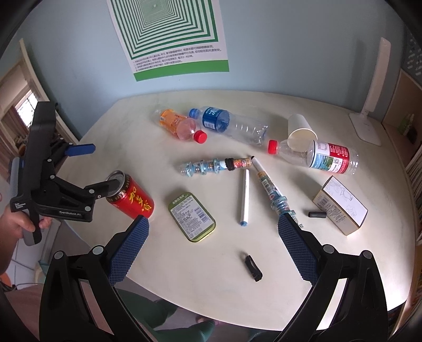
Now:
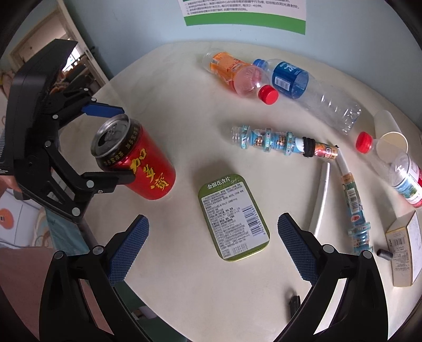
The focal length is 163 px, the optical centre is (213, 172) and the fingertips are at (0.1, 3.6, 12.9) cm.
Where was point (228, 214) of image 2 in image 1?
[187, 214]
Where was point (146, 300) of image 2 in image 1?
[149, 289]
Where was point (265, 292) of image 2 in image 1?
[224, 258]
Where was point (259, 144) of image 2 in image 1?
[198, 171]
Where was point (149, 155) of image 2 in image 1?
[137, 190]
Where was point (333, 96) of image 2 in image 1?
[247, 122]
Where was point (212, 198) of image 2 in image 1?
[176, 208]
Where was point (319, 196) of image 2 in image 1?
[243, 191]
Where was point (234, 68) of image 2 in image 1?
[175, 123]
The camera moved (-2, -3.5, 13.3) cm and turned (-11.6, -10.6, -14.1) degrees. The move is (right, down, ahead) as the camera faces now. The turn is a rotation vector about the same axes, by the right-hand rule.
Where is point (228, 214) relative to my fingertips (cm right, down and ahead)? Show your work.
Same point in image 1: (187, 214)
Lens distortion: small
Without the rotation = (187, 214) rotated by (11.6, 10.6, 14.1) degrees = (212, 176)
Disparity in y = 176 − 214 = -38 px
Pixels from centre = 176 − 172 = 4 px
Depth = (focal length × move down − pixels from centre × move ahead) ÷ disparity = (163 × (-3.5) − 4 × 13.3) ÷ (-38) = (-570.5 − 53.2) ÷ (-38) = -623.7 ÷ (-38) = 16.4 cm
Right of the camera = (x − centre x) × depth ÷ focal length = (228 − 213) × 16.4 ÷ 163 = 1.5 cm
Down from the camera = (y − centre y) × depth ÷ focal length = (214 − 172) × 16.4 ÷ 163 = 4.2 cm
From the fingertips = (right, down, depth) − fingertips = (1.5, 4.2, 16.4) − (0.1, 3.6, 12.9) = (1.4, 0.6, 3.5) cm
Between the fingers? no
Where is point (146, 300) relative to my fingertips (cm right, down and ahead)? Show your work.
Same point in image 1: (149, 289)
Lens distortion: too large to triangulate
Estimated depth ≈ 15.4 cm
Right of the camera ≈ -9.1 cm
Down from the camera ≈ 17.4 cm
From the fingertips = (right, down, depth) − fingertips = (-9.1, 17.4, 15.4) − (0.1, 3.6, 12.9) = (-9.2, 13.8, 2.5) cm
Between the fingers? no
